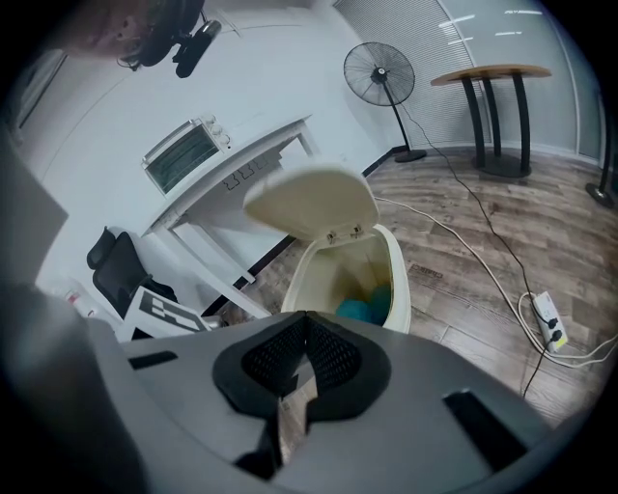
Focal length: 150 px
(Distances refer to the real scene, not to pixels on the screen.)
> how far is it the spot at (x=340, y=301) to the spot at (x=270, y=152)
approximately 82.5 cm
> How far into the scene is the spot at (x=189, y=274), counting from the camera?
approximately 100.4 cm
> How much is the distance from the spot at (x=344, y=109) to the spot at (x=189, y=274)?
approximately 222.2 cm
> If you measured from the camera, would the spot at (x=233, y=303) or the spot at (x=340, y=301) be closer?
the spot at (x=340, y=301)
> If I'm looking through this camera, how far away is the spot at (x=374, y=285)?
approximately 44.5 cm
> Tell me the distance from the viewpoint to the spot at (x=181, y=192).
approximately 40.5 cm
> Which is nearer to the camera, would you say: the spot at (x=344, y=109) or the spot at (x=270, y=152)?
the spot at (x=270, y=152)
> What's the as-the-crow-flies distance from the spot at (x=374, y=285) to the spot at (x=233, y=303)?
approximately 120.3 cm
